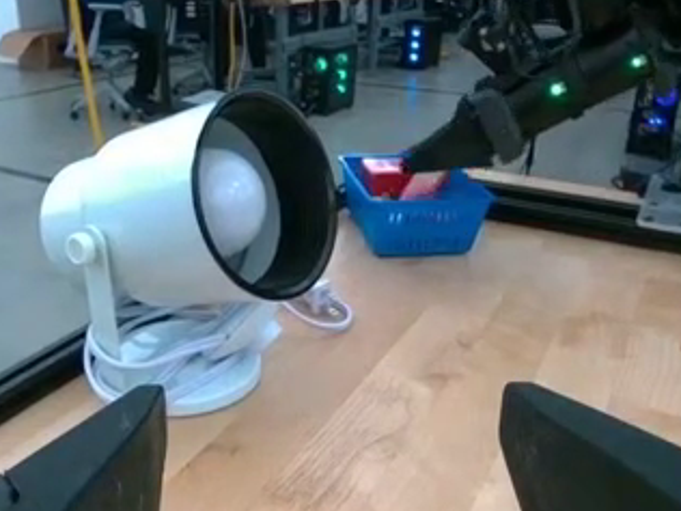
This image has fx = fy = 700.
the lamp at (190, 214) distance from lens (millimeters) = 322
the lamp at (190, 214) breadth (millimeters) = 144
